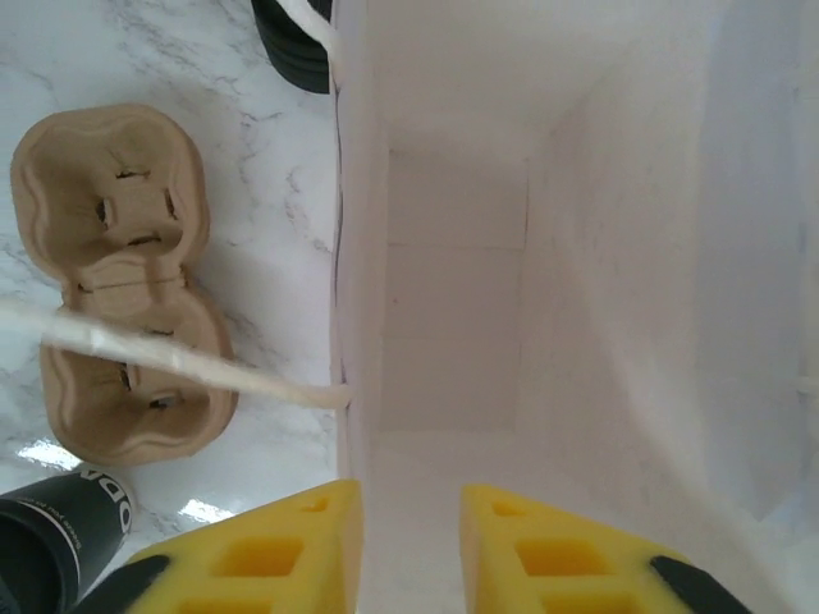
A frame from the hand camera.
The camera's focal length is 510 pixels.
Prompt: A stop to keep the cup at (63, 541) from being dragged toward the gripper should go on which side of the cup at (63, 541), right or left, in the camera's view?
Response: Right.

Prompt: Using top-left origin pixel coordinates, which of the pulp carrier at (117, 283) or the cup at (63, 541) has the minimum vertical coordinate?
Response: The pulp carrier.

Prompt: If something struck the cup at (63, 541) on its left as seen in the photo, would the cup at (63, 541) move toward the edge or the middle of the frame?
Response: The middle.

